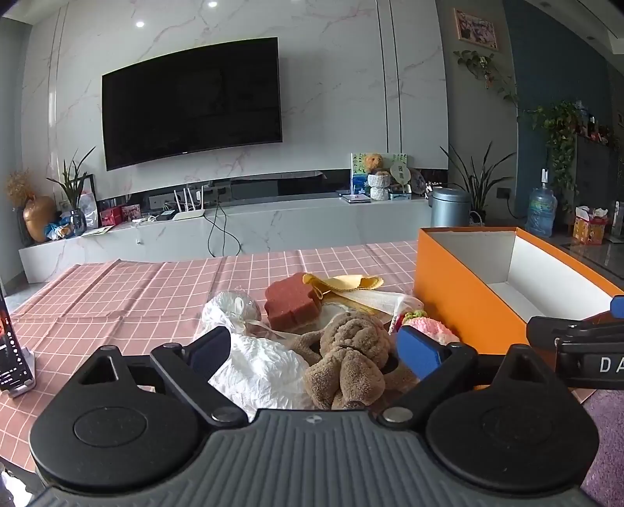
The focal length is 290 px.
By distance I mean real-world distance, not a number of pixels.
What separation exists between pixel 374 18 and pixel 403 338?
85.01 inches

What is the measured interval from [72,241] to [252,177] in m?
1.437

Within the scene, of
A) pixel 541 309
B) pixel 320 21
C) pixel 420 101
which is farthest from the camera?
pixel 420 101

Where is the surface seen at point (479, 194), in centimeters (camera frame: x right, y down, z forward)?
(115.5, -46.5, 175.9)

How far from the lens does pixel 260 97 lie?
4.963ft

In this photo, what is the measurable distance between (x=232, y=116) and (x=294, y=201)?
0.667 m

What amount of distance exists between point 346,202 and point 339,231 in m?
0.182

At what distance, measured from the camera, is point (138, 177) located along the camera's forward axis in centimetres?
170.2

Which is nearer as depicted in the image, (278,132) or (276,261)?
(276,261)

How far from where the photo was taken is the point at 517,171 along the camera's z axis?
6.337ft

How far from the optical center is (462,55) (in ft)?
5.163

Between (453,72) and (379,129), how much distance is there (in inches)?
31.61

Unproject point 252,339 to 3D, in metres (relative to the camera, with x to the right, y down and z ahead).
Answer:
(-0.066, 0.086, 0.301)

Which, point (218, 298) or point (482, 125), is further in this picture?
point (482, 125)

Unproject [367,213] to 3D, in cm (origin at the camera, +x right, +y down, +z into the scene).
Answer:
(32.3, -28.3, 170.9)

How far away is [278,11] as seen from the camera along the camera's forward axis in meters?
1.369

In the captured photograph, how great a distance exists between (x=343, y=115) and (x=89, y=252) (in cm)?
198.4

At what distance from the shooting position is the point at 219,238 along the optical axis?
1.674 meters

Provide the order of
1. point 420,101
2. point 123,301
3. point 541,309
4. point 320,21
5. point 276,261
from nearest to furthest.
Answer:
point 541,309, point 123,301, point 276,261, point 320,21, point 420,101

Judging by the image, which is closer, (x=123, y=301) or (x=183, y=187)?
(x=123, y=301)

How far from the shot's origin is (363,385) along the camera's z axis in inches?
8.66

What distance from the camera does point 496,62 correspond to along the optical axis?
1.584 meters

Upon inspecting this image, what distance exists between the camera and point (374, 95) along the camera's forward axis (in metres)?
1.658
